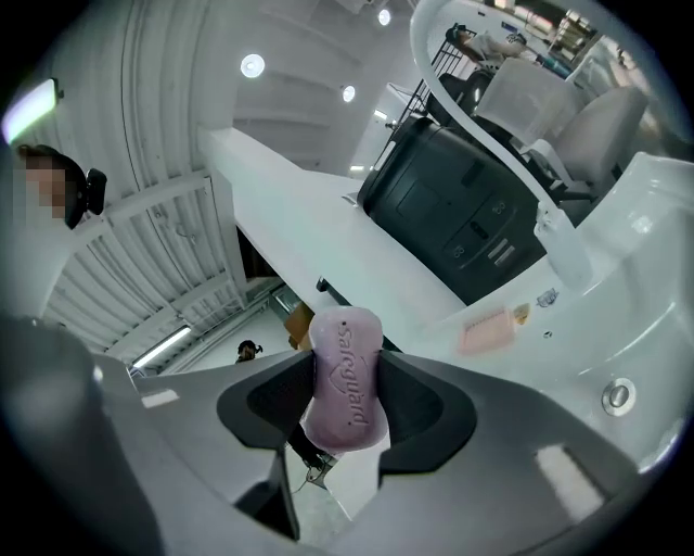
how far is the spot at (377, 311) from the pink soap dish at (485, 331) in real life 364 mm.
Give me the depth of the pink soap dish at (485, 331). 256 mm.
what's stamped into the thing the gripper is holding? the word safeguard
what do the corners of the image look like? dark, with fisheye vignetting
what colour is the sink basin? the sink basin is white.
